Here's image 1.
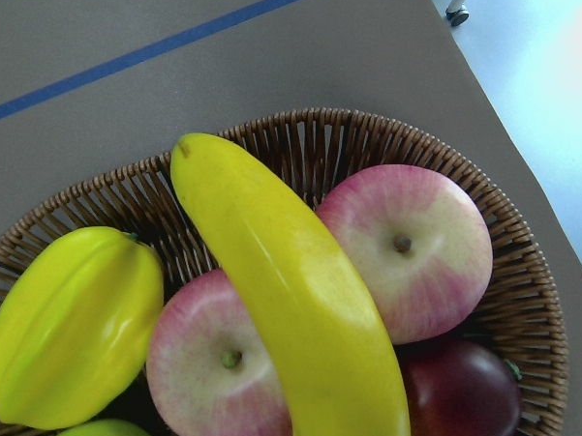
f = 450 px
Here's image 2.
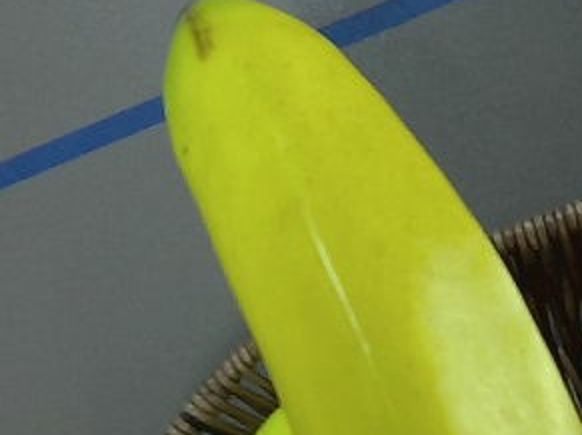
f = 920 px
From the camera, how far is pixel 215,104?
169 mm
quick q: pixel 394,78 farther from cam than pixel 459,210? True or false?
true
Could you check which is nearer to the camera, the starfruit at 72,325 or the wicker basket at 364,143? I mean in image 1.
the starfruit
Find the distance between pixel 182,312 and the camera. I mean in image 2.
334 mm
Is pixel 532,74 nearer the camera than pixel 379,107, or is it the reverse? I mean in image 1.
pixel 379,107
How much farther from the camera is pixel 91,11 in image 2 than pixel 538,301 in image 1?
152 mm
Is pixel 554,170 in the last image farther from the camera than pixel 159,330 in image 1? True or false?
true
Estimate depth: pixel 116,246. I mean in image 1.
213 mm
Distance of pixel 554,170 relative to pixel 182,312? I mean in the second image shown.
139 mm
